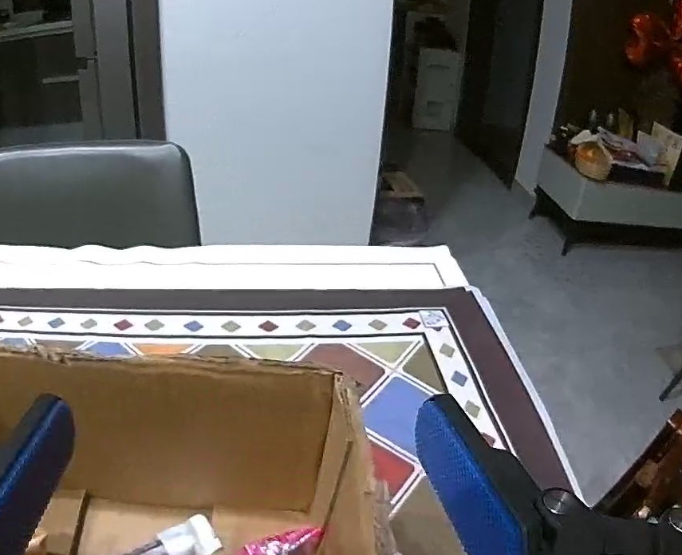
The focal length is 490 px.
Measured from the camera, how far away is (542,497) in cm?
8.4

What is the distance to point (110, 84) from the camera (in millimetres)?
1243

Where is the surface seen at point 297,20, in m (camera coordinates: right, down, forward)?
(-0.084, -0.624, 1.084)

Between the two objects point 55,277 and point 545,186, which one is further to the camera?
point 545,186

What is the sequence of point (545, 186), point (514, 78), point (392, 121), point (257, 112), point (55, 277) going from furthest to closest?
point (392, 121), point (514, 78), point (545, 186), point (257, 112), point (55, 277)

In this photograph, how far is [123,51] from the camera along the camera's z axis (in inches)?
44.85

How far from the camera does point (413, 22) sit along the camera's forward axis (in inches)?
124.38

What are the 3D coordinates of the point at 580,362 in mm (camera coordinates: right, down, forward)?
(844, 292, 1556)

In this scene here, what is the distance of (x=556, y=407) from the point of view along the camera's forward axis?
4.537ft

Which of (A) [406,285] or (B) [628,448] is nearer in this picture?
(A) [406,285]

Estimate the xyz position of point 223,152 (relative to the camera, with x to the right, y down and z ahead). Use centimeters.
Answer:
(-30.5, -33.2, 124.8)

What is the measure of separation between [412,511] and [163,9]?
3.792 ft

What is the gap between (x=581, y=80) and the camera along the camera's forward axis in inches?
79.26

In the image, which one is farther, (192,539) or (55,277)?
(55,277)

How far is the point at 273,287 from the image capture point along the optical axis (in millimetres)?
518

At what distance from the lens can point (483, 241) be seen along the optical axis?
7.027 feet

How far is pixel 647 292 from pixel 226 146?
75.14 inches

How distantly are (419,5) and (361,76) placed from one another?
2.538 metres

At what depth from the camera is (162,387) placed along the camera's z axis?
0.220 m

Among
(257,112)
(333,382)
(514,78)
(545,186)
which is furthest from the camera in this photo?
(514,78)

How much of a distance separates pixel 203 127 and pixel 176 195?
707 millimetres

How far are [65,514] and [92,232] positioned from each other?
0.392 metres

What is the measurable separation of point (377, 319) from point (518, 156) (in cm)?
238.0
